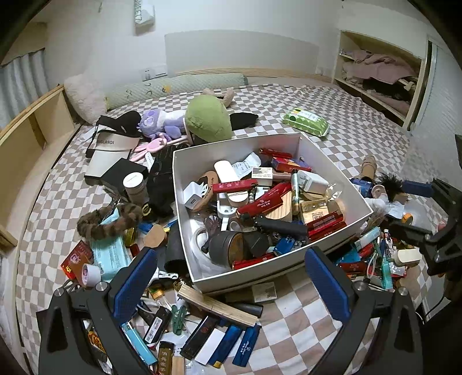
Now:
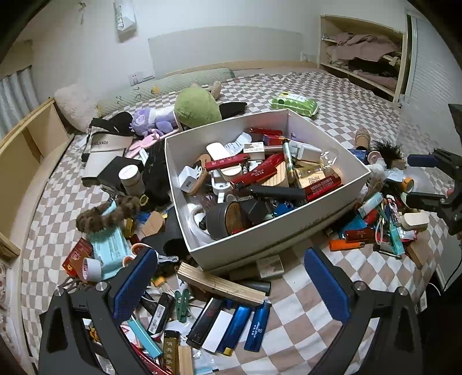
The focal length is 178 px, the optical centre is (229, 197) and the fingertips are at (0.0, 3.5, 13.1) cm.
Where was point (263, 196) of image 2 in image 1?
[267, 229]
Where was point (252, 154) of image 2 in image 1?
[260, 180]
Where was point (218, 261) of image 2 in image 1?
[216, 287]
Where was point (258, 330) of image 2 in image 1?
[246, 348]
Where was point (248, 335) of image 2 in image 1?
[237, 351]
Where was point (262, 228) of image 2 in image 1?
[262, 265]
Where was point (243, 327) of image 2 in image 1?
[233, 344]
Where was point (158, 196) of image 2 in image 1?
[162, 209]
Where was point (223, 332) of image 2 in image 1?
[215, 347]
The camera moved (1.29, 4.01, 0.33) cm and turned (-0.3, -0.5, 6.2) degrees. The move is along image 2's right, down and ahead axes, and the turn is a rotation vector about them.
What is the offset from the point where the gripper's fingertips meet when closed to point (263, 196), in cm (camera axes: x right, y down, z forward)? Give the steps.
In image 1: (267, 229)
Lens distortion: small
Corrected for the turn = (267, 229) rotated by (0.3, 0.5, -6.2) degrees = (272, 224)
Parallax in y = 224 - 196 = 28 px
Pixels from centre = 224 - 197 = 27 px
Depth = (focal length × move down - pixels from centre × move ahead) / parallax = (178 × 4.01 - 27 × 0.33) / 28 = (713.78 - 8.91) / 28 = 704.87 / 28 = 25.2 cm
Right of the camera = (x - centre x) × depth / focal length = (263 - 229) × 25.2 / 178 = 4.8 cm
Down from the camera = (y - centre y) × depth / focal length = (196 - 197) × 25.2 / 178 = -0.1 cm
Offset = (right, down, depth) - fingertips = (4.8, -0.1, 25.2) - (0.0, 3.5, 13.1) = (4.8, -3.6, 12.1) cm
Between the fingers? no
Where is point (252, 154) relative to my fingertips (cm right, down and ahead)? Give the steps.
In image 1: (260, 180)
Lens distortion: small
Corrected for the turn = (260, 180) rotated by (0.3, 0.5, -6.2) degrees = (260, 176)
Parallax in y = 176 - 154 = 22 px
Pixels from centre = 176 - 197 = -21 px
Depth = (focal length × move down - pixels from centre × move ahead) / parallax = (178 × 4.01 - (-21) × 0.33) / 22 = (713.78 - (-6.93)) / 22 = 720.71 / 22 = 32.8 cm
Right of the camera ≈ 4.4 cm
Down from the camera ≈ -8.1 cm
Offset = (right, down, depth) - fingertips = (4.4, -8.1, 32.8) - (0.0, 3.5, 13.1) = (4.4, -11.6, 19.7) cm
Between the fingers? no
